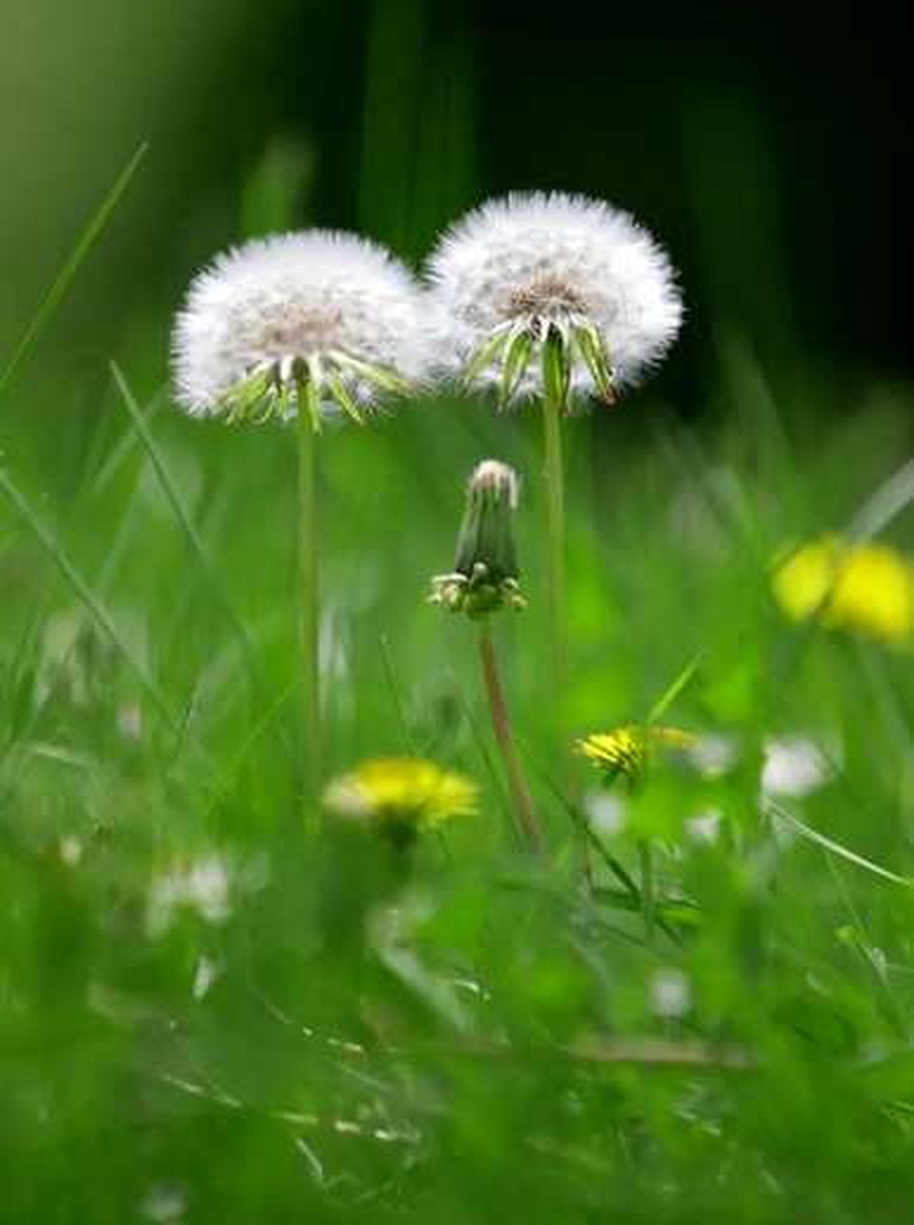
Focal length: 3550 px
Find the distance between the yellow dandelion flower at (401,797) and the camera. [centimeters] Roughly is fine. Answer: 59 cm.
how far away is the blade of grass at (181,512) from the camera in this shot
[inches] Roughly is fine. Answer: 27 in.
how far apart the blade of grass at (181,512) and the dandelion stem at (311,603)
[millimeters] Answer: 75 mm.
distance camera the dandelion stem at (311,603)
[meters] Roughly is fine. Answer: 0.61 m.
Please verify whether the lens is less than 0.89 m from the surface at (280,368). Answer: Yes.
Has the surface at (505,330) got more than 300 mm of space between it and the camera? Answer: Yes.
